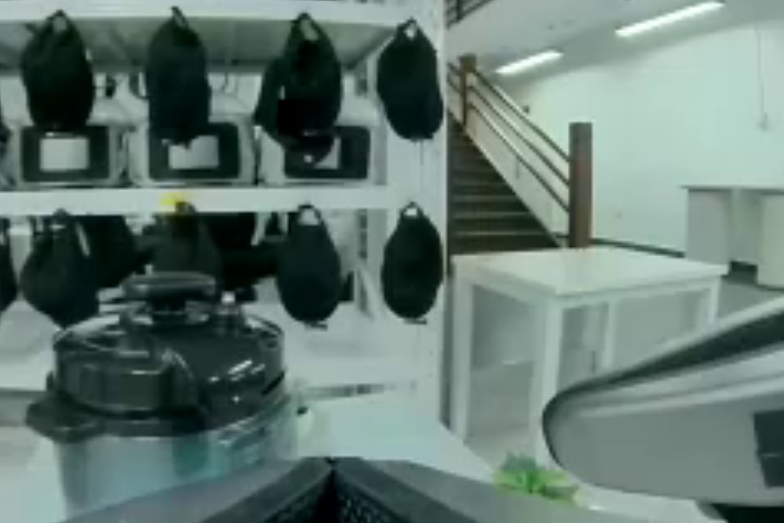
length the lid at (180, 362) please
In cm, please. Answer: 21.7cm
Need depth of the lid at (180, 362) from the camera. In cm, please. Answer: 41.6cm
